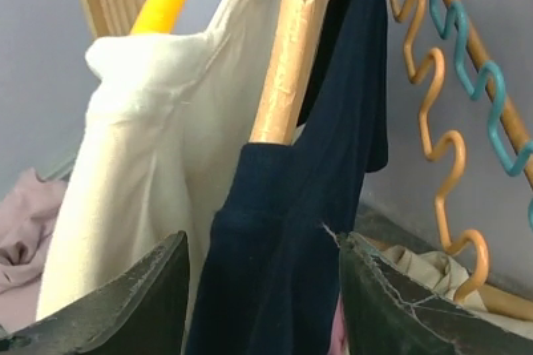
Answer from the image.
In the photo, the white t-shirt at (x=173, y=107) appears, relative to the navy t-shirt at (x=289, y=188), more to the left.
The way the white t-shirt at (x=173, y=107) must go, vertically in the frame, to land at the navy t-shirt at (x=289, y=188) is down.
